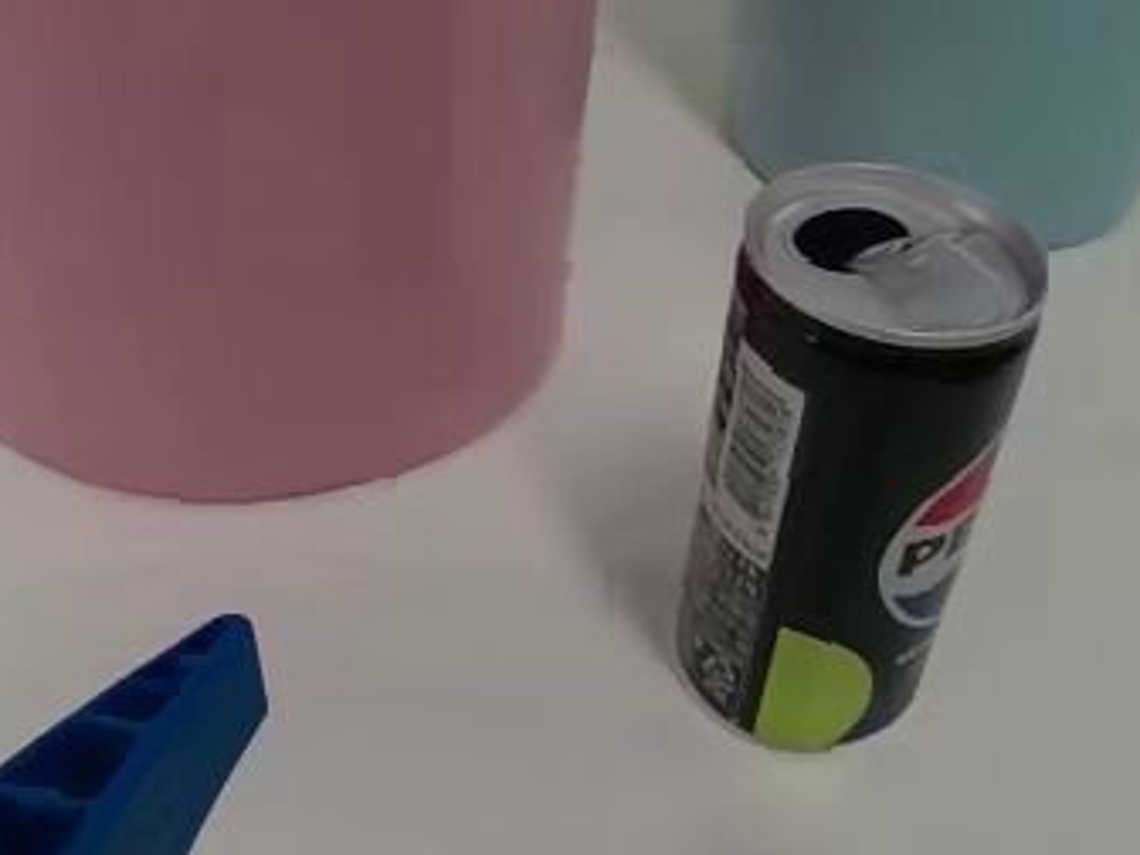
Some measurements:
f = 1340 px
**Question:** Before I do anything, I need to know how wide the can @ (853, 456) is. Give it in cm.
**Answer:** about 4.9 cm

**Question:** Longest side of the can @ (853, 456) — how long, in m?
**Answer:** about 0.114 m

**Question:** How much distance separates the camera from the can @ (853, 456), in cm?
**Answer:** about 21.5 cm

